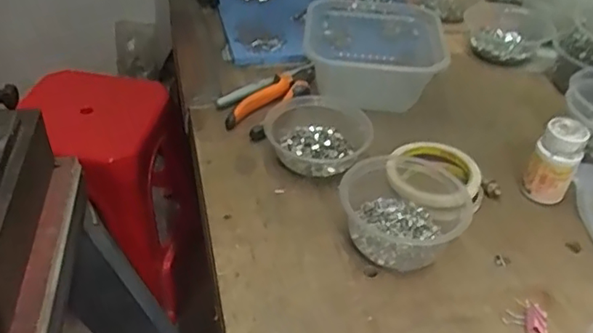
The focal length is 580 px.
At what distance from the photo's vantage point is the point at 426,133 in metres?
0.690

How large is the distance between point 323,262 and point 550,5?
553 mm

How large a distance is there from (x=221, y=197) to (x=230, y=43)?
0.315 metres

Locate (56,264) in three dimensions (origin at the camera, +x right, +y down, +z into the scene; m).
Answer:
(-0.237, 0.096, 0.565)

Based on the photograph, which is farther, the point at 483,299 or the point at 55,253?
the point at 55,253

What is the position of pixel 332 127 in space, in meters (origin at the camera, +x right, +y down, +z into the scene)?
(0.041, -0.044, 0.661)

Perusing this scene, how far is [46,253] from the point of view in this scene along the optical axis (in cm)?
56.5

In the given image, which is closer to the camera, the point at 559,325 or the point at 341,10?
the point at 559,325

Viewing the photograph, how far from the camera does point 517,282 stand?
1.759 ft

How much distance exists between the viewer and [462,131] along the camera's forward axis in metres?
0.702

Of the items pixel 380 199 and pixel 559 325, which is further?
pixel 380 199

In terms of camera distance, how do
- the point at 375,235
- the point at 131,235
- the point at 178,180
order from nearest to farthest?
the point at 375,235
the point at 131,235
the point at 178,180

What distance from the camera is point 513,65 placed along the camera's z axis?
0.814 metres

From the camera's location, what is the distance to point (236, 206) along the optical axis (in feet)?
1.904

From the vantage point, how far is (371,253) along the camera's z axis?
53.0 cm

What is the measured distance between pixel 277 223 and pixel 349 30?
361 mm

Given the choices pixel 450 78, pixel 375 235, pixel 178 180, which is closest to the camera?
pixel 375 235

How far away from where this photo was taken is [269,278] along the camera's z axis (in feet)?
1.696

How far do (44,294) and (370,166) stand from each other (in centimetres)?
33.2

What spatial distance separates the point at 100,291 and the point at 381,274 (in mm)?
371

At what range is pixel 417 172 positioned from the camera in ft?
2.050

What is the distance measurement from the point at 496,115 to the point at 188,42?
445 mm

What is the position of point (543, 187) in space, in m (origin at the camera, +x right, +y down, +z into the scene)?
(0.251, 0.021, 0.601)
